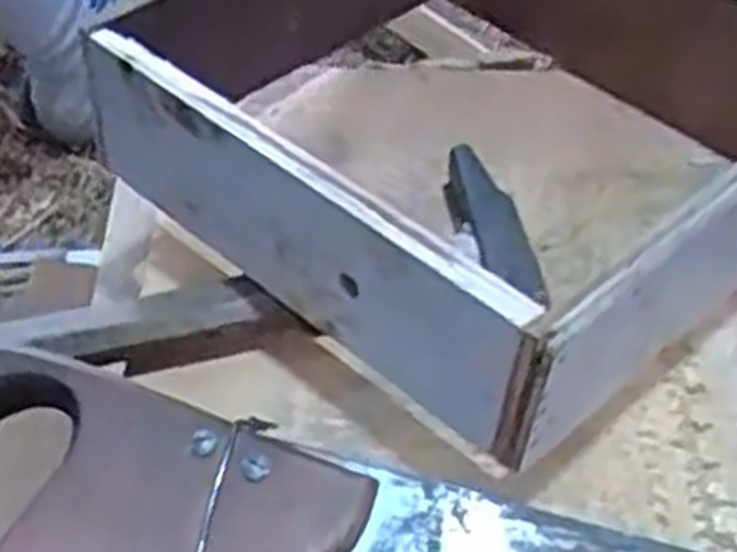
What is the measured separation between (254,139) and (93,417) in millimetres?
85

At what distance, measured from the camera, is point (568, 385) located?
27.1 centimetres

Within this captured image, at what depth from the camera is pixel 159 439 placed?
28.8 centimetres

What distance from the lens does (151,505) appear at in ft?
0.912

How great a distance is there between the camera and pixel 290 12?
39.9 centimetres

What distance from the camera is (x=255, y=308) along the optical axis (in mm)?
331

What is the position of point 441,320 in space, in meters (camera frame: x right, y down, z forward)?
(0.018, 0.012, 0.276)

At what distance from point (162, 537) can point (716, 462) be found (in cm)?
15.4

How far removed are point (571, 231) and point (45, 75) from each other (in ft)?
1.765

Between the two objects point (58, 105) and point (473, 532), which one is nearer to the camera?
point (473, 532)

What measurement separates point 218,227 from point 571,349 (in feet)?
0.394

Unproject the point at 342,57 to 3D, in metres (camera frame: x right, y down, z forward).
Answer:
(-0.010, -0.077, 0.410)

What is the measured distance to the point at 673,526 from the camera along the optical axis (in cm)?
29.9

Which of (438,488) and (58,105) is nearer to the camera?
(438,488)

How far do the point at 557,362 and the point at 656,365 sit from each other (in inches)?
3.18

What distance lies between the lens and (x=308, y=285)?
0.313m

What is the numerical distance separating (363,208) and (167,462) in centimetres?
8.3

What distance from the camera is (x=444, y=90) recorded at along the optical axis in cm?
41.0

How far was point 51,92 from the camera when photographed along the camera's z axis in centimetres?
81.4

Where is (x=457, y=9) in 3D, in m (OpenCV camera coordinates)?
(0.030, -0.090, 0.397)
